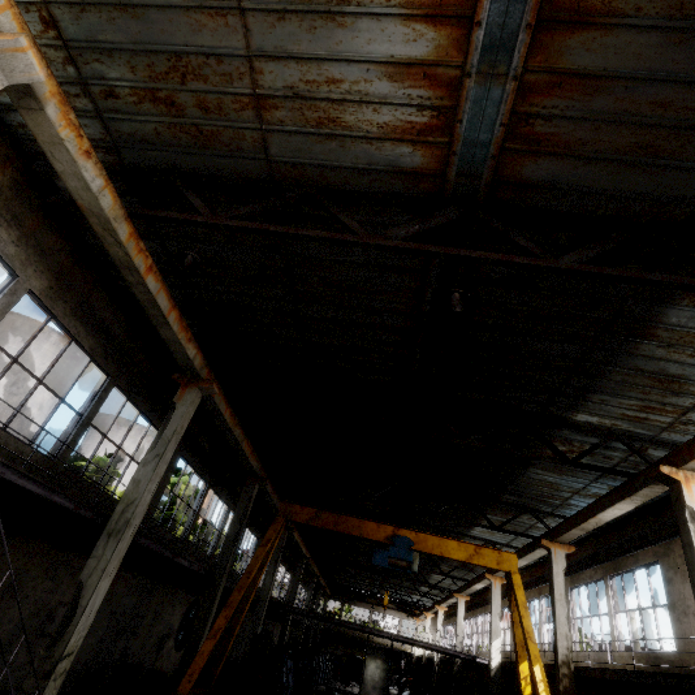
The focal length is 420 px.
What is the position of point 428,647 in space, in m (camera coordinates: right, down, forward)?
(4.45, 16.41, 23.20)

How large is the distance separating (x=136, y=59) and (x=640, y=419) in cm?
1414

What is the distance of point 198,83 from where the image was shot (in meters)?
6.74

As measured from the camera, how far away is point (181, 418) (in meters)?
10.8

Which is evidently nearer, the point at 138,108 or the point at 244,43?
the point at 244,43

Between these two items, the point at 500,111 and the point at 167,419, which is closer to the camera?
the point at 500,111

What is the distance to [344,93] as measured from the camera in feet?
21.0

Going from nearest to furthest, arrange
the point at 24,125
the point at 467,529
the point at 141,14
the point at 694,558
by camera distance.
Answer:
the point at 141,14 < the point at 24,125 < the point at 694,558 < the point at 467,529

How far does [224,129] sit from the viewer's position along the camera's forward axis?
7297 mm

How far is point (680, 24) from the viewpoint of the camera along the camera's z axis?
4.92 metres

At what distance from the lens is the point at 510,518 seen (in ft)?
60.8

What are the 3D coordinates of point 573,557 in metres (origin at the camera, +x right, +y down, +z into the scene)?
(11.22, 10.42, 20.92)

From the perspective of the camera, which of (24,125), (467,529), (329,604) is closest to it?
(24,125)

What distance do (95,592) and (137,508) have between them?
1.68 meters

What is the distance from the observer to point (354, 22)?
222 inches

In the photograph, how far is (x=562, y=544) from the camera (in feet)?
52.9

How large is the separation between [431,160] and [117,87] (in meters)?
5.53

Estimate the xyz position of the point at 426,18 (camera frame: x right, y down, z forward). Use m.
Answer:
(1.05, -4.38, 5.44)

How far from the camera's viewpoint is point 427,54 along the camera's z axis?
5.77m

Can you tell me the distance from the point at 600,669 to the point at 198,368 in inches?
579

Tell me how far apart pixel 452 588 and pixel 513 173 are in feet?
144

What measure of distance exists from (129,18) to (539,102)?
6220mm

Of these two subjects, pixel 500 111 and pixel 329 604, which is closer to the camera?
pixel 500 111
